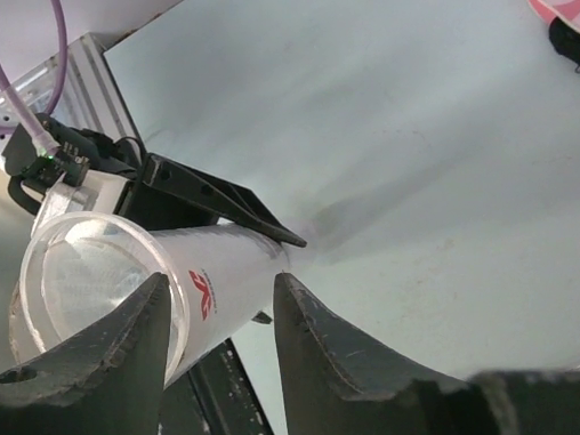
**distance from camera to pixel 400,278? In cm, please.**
56.6 cm from the camera.

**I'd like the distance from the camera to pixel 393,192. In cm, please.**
Its depth is about 59.3 cm.

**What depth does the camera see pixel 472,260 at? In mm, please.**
The camera is 558 mm from pixel 472,260.

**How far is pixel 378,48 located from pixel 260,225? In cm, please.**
Around 38.0 cm, point to point.

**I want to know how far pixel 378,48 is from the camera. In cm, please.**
Around 64.5 cm.

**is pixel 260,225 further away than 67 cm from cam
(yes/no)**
No

